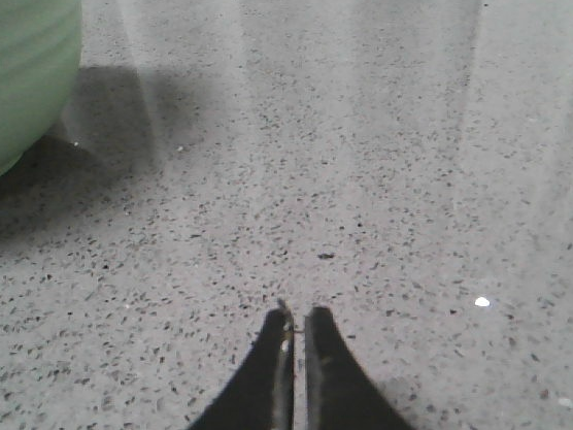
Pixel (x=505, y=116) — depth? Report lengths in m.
About 0.267 m
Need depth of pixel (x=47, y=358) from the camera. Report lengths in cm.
About 16.4 cm
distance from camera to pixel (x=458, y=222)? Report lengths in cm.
About 20.2 cm
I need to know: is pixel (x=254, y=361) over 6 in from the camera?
No
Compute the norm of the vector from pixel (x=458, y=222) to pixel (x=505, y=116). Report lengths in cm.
About 9.7 cm
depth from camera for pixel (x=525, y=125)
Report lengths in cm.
About 25.8 cm
